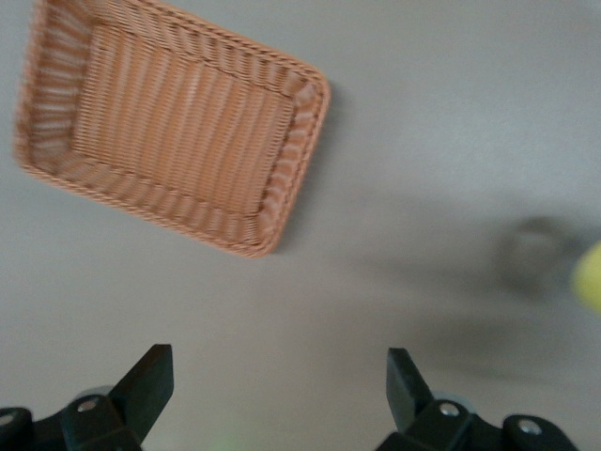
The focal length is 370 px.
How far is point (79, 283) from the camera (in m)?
0.54
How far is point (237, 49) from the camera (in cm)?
42.3
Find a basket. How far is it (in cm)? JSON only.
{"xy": [169, 122], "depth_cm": 48.7}
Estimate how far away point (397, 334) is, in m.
0.56
